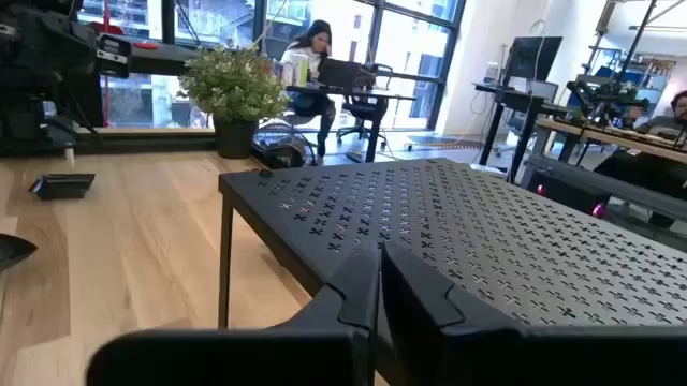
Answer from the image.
How far back from point (101,167) is point (507,30) along the optical axis?
A: 146.9 inches B: 77.7 inches
A
Which is the closer of the two, point (48,371) or point (198,249)?
A: point (198,249) B: point (48,371)
B
From the camera's viewpoint, is point (72,162) closer in than point (375,69)?
A: Yes B: No
A
How far does the camera sit from point (160,264)?
A: 14.3 inches B: 26.5 inches
A
